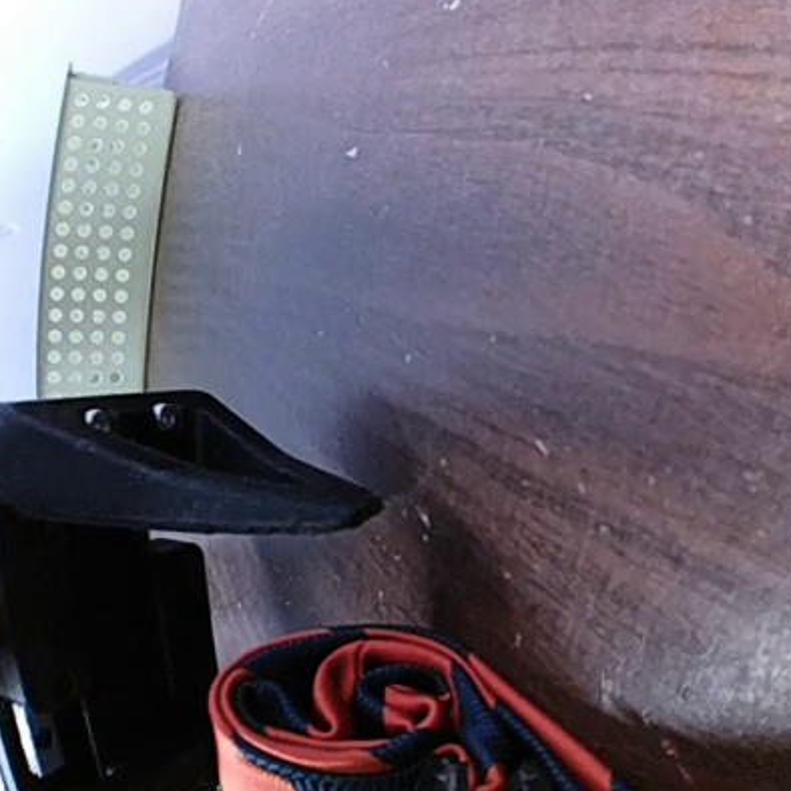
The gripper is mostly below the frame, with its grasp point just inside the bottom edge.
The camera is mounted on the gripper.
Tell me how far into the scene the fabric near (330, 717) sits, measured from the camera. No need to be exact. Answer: Roughly 98 mm.
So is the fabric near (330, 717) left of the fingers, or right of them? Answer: Left.
